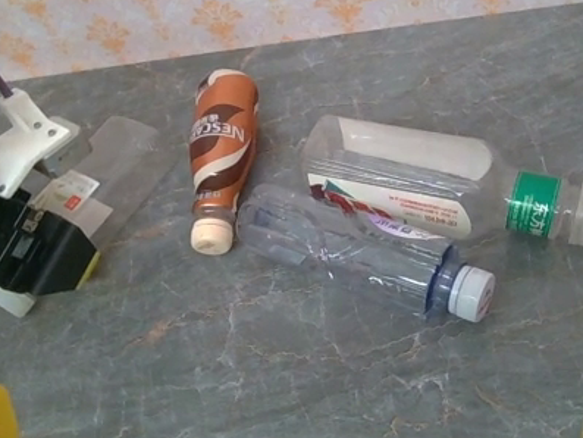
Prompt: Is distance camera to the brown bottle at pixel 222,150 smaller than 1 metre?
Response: Yes.

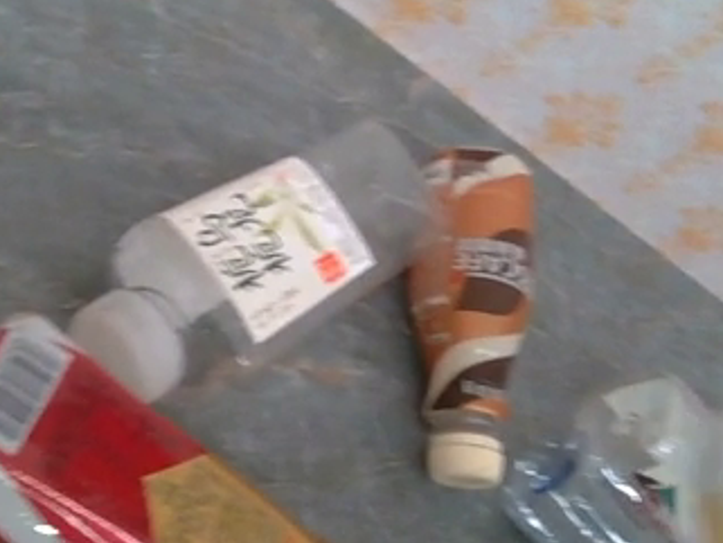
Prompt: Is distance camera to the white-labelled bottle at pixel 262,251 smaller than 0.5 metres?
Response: Yes.

